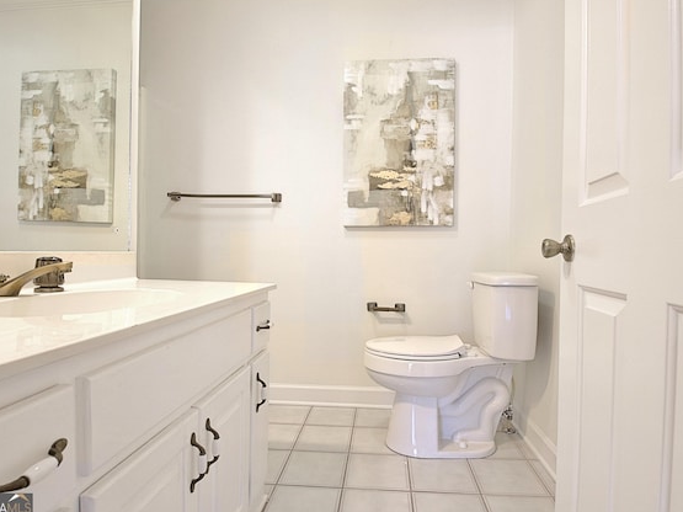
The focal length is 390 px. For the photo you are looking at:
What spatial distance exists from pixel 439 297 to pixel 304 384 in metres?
0.92

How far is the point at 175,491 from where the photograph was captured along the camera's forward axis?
2.35 ft

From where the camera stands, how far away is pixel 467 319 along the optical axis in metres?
2.10

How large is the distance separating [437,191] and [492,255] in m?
0.46

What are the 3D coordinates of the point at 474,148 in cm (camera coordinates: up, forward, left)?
(59, 210, -73)

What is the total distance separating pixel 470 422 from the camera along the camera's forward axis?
1.77m

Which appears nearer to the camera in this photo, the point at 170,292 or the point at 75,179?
the point at 170,292

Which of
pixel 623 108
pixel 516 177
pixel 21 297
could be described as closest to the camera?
pixel 623 108

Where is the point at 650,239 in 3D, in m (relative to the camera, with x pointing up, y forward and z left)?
(0.02, 0.54, -0.44)

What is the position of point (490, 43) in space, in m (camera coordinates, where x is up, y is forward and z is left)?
(1.15, 2.08, -0.81)

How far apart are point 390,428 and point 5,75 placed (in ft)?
6.02

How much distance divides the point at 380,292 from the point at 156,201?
1.41 meters

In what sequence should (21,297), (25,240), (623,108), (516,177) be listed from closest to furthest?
1. (623,108)
2. (21,297)
3. (25,240)
4. (516,177)

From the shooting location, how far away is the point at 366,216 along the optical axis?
2134 mm

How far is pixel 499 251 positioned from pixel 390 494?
1.32 m

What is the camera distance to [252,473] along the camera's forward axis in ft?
3.71

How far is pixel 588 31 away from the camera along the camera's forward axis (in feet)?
2.47

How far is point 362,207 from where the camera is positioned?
84.1 inches

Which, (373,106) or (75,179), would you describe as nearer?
(75,179)

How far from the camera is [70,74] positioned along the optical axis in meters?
1.23

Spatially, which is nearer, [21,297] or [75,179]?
[21,297]

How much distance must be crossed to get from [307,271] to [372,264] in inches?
14.7

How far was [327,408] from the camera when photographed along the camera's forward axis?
2.17m
